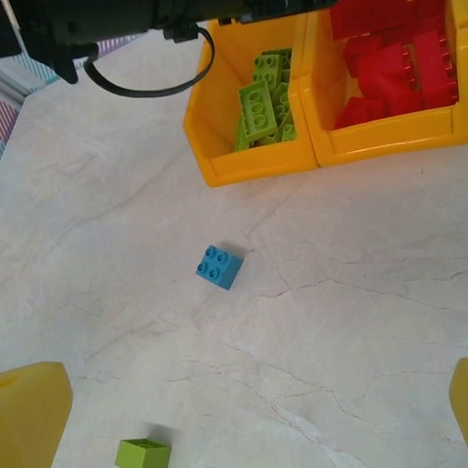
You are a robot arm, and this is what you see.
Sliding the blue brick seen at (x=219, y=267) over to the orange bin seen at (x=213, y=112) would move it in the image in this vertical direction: up.
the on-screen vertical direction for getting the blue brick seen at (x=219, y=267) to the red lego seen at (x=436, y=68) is up
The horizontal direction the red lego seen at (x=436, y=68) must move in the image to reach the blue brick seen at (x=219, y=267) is left.
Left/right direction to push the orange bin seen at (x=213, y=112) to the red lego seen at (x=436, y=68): right.
